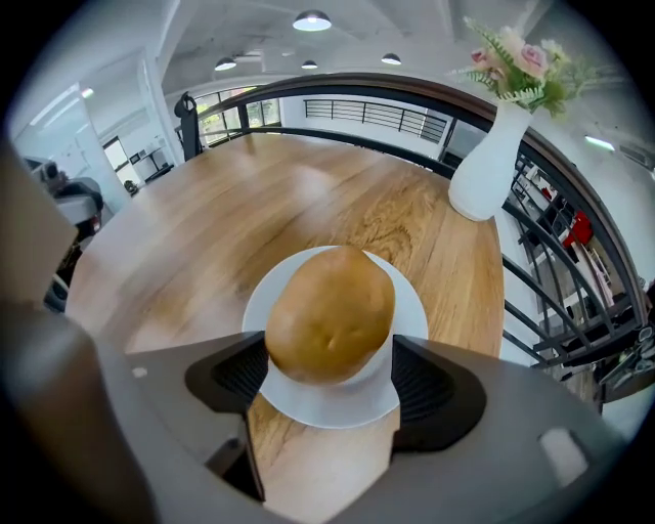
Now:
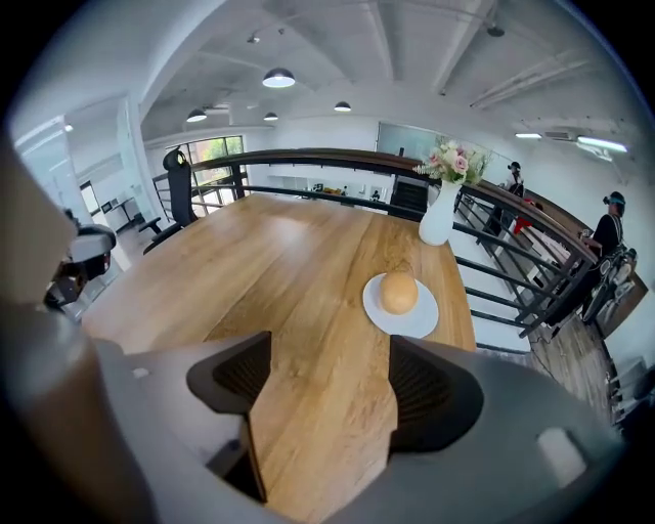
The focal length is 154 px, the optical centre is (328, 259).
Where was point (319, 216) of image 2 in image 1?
[302, 152]
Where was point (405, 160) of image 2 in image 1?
[442, 87]
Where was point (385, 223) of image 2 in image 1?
[396, 170]
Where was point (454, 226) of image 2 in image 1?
[504, 205]
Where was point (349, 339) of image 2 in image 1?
hidden
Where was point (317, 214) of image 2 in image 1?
[301, 150]
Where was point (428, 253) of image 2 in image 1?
[455, 227]
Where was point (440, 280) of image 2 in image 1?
[462, 288]
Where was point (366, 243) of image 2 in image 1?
[345, 188]
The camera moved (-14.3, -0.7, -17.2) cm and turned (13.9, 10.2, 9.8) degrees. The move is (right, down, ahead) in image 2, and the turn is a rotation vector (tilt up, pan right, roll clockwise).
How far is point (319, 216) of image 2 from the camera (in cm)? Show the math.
Match in image 1: (302, 152)
Lens distortion: too large to triangulate
Estimated depth ≈ 56.5 cm
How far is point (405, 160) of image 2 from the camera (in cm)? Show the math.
Match in image 1: (442, 87)
Lens distortion: too large to triangulate
Estimated depth ≈ 52.1 cm
